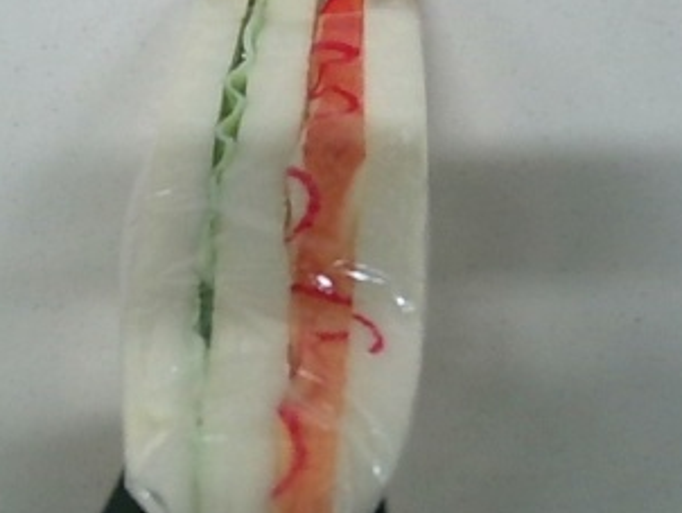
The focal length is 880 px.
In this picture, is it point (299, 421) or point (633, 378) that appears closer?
point (299, 421)

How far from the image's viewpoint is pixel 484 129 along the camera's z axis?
20.1 centimetres

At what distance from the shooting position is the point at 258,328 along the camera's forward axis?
0.441 feet

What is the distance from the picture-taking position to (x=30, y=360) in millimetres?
210

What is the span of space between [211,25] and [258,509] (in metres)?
0.093

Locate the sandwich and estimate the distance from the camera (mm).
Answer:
[278,337], 134 mm

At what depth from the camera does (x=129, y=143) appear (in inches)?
7.83

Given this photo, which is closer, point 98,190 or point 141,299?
point 141,299

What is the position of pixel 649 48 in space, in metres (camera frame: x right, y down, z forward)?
(0.070, -0.047, 0.198)

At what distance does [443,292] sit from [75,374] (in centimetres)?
9.1

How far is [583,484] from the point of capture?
223 millimetres

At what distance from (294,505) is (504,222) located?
0.100m

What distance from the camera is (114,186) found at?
0.201 metres

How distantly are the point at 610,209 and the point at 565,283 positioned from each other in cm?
2.1

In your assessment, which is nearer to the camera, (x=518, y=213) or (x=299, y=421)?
(x=299, y=421)

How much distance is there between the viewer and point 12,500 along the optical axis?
0.717ft

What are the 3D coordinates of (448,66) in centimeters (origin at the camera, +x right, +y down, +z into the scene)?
(2.4, -4.3, 19.7)

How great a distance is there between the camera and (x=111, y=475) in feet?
0.714
